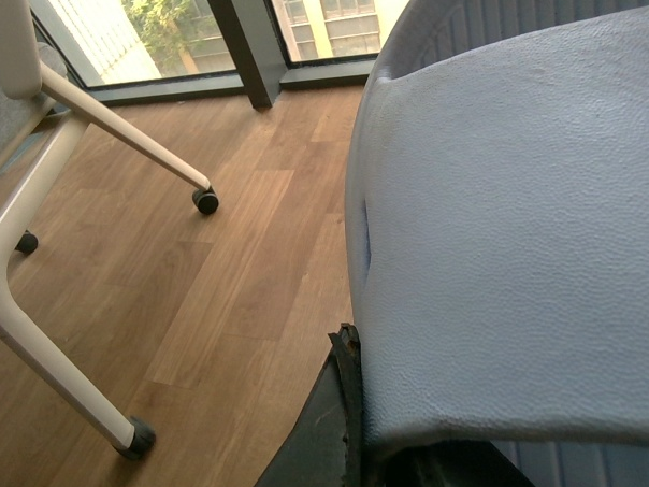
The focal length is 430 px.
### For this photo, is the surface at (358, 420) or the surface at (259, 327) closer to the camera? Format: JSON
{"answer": "surface at (358, 420)"}

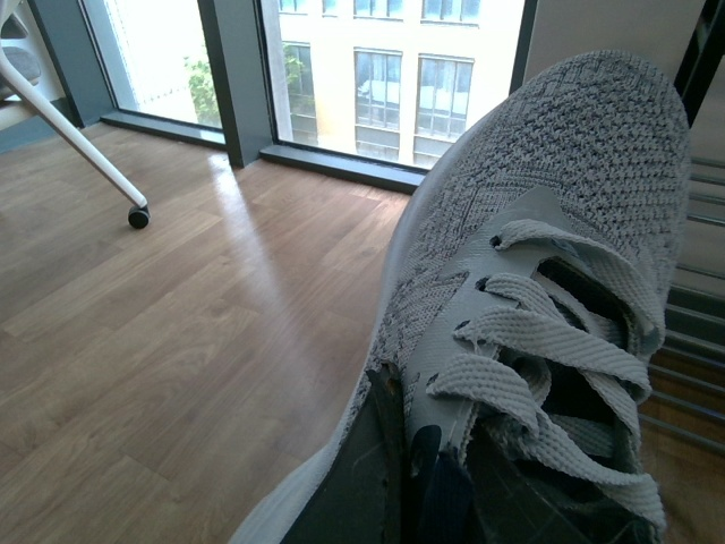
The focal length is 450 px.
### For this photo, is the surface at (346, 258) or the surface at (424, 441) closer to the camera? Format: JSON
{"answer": "surface at (424, 441)"}

